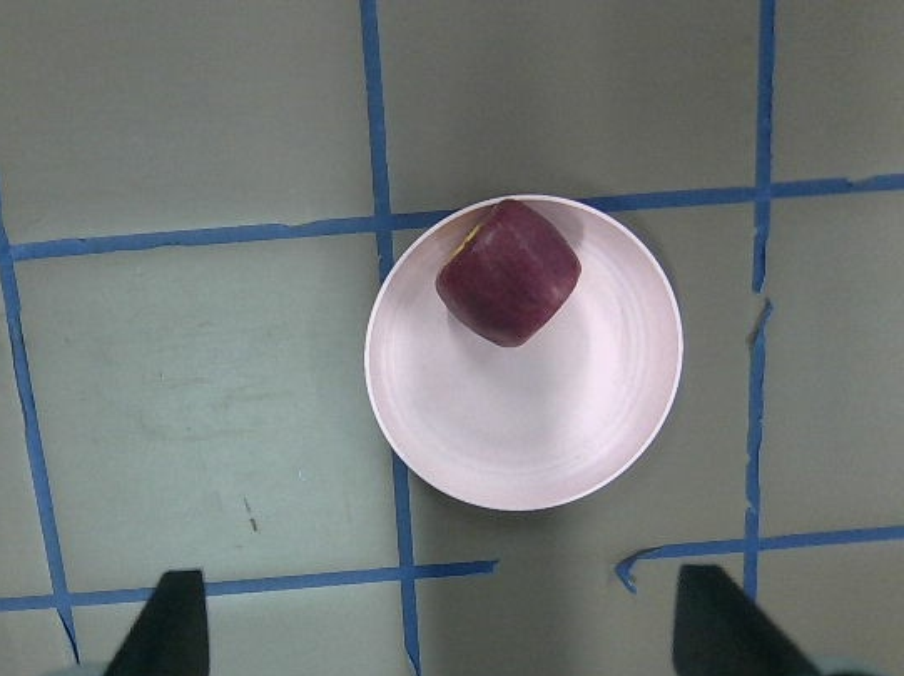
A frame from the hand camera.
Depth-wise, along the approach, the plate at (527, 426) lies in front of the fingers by 35 cm.
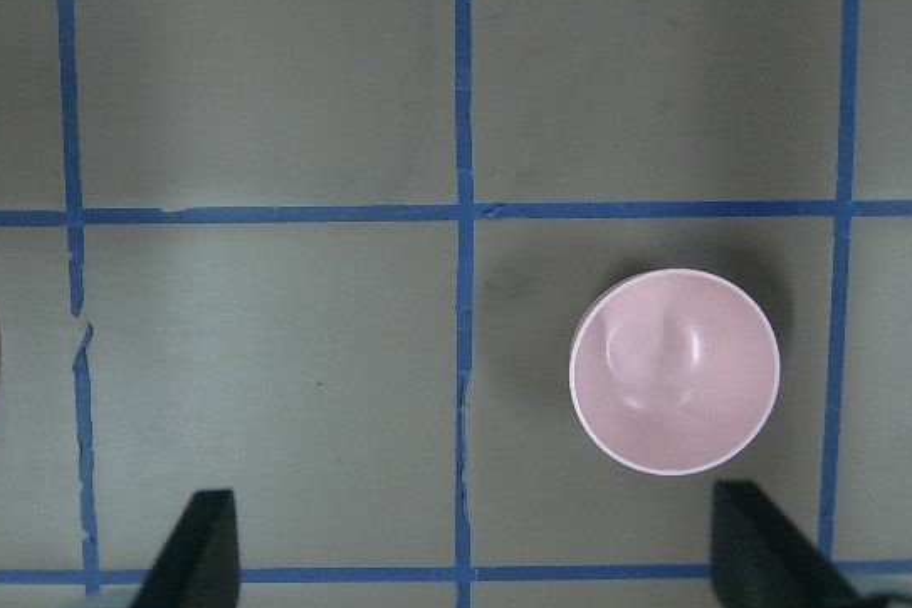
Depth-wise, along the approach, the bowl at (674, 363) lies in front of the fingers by 33 cm.
